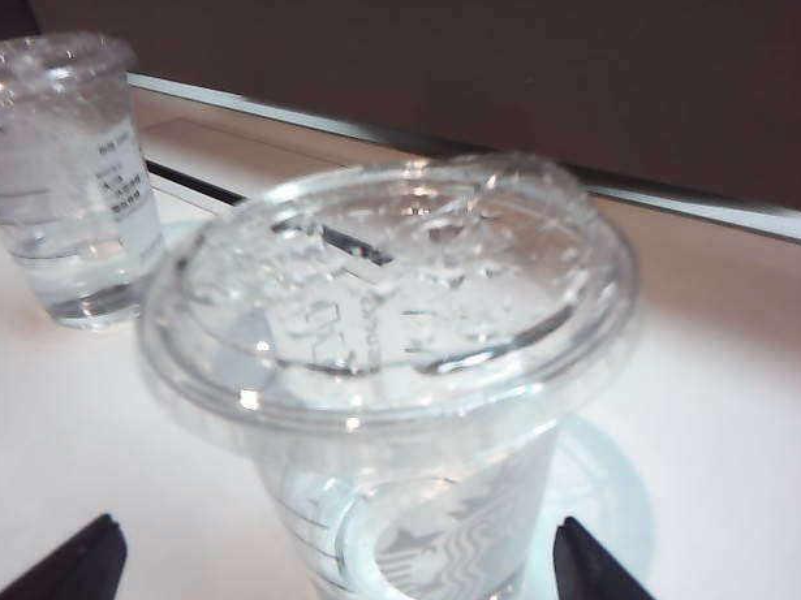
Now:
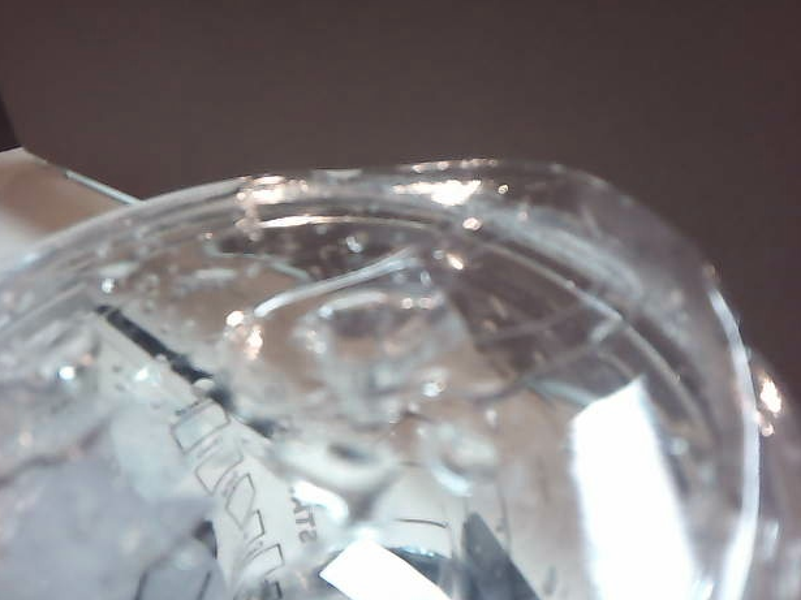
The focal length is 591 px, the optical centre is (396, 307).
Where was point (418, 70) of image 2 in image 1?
out of view
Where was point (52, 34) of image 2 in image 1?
out of view
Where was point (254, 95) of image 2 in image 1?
out of view
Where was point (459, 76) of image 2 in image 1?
out of view
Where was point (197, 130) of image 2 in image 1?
out of view
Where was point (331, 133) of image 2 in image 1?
out of view
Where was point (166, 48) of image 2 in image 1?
out of view
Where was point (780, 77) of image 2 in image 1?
out of view
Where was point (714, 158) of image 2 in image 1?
out of view
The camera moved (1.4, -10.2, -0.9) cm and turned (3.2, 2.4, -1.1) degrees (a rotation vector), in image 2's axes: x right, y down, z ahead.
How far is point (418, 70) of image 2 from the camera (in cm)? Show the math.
Match in image 1: out of view, so can't triangulate
Estimated depth ≈ 33.2 cm
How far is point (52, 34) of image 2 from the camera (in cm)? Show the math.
Match in image 1: out of view, so can't triangulate
Estimated depth ≈ 61.7 cm
